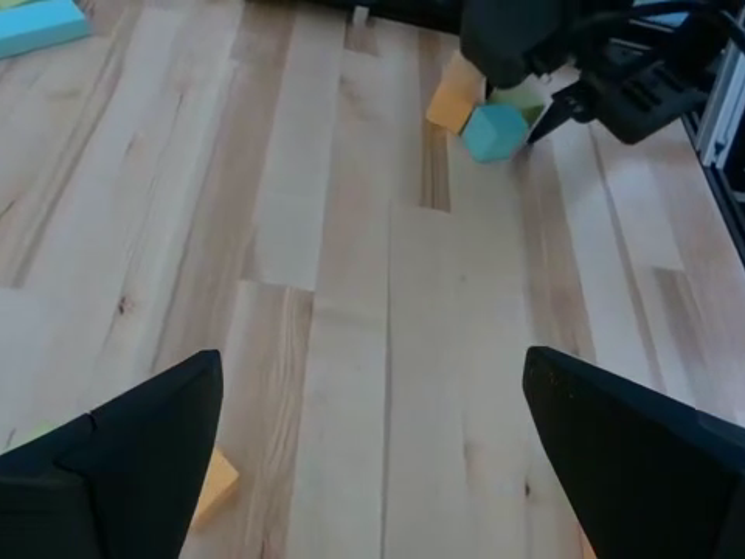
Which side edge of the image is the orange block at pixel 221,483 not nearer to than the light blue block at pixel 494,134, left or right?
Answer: Right.
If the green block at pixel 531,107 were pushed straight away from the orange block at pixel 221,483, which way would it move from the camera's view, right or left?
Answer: Right.
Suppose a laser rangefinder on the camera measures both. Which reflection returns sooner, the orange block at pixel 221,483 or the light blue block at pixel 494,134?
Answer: The orange block.
